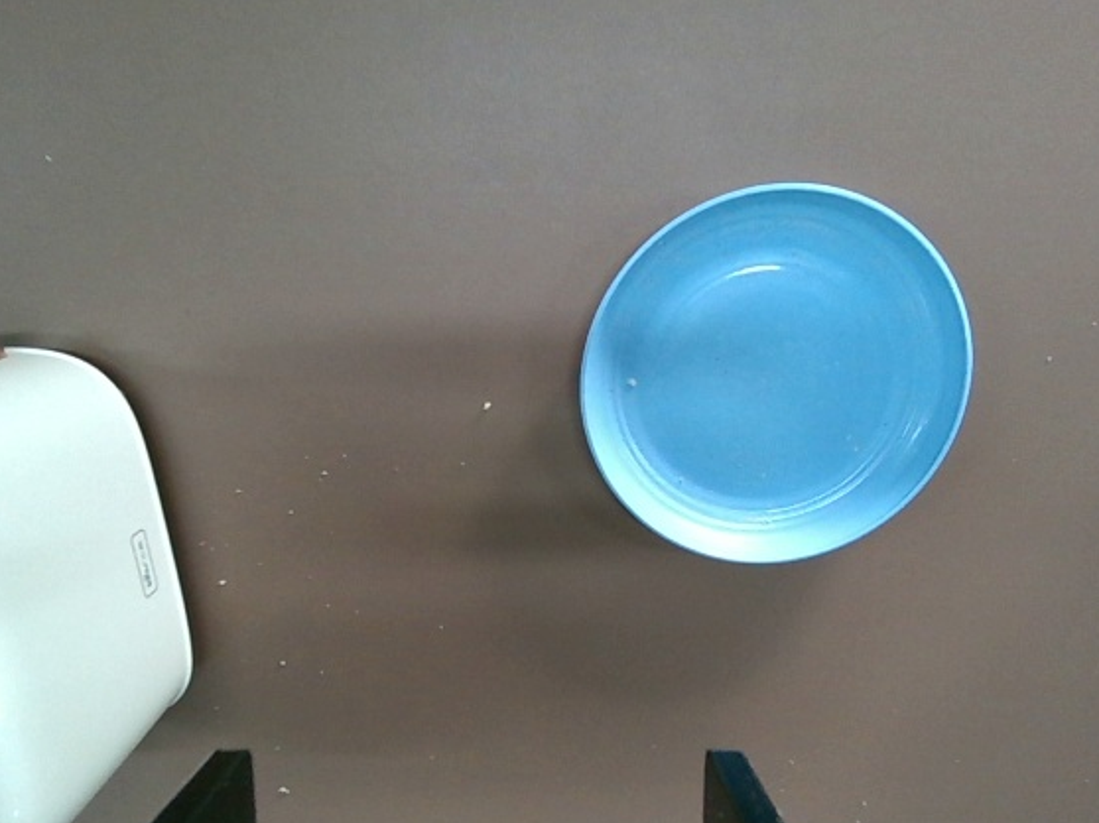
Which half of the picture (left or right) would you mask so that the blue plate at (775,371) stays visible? Left.
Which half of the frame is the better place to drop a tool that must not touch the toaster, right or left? Right.
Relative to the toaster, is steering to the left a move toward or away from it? Toward.
